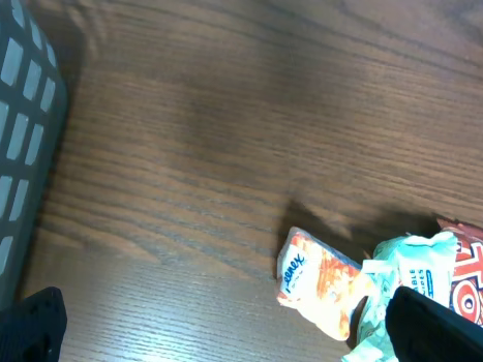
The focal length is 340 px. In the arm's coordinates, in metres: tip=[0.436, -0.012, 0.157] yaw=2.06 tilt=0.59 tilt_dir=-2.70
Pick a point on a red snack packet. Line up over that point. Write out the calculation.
Red snack packet: pixel (474, 294)
Spot straight below the gripper: (215, 259)
Offset right in the picture: about 0.185 m
Offset up in the picture: about -0.021 m
Picture right, in the arm's axes = (cos(yaw), sin(yaw)) = (cos(2.06), sin(2.06)) = (-0.470, 0.883)
Picture up, in the arm's axes = (-sin(yaw), cos(yaw)) = (-0.883, -0.470)
Move = offset right * picture right + offset up * picture up = 0.185 * (-0.470, 0.883) + (-0.021) * (-0.883, -0.470) = (-0.068, 0.173) m
Goal = tip + move = (0.436, -0.012) + (-0.068, 0.173) = (0.368, 0.161) m
Length of the move = sqrt((-0.068)^2 + 0.173^2) = 0.186 m
Lined up before the move (within 0.02 m)? 0.186 >= 0.02, so no
